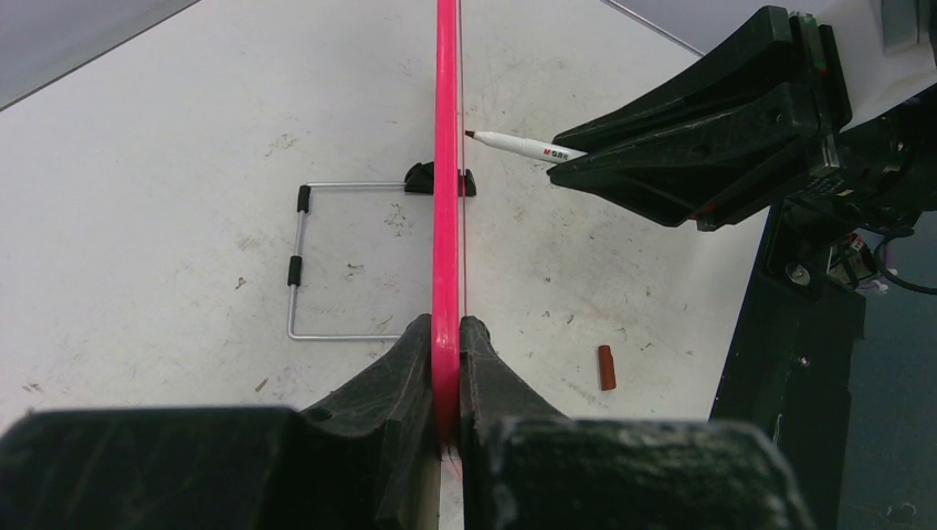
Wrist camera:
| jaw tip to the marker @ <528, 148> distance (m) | 0.142 |
